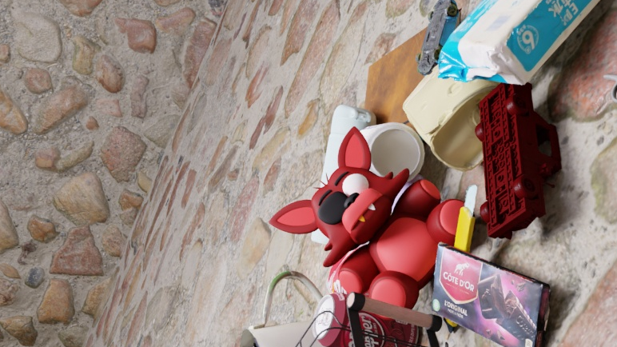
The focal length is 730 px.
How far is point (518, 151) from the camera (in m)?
0.711
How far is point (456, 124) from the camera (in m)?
0.823
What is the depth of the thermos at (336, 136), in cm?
107.8
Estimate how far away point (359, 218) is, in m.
0.772
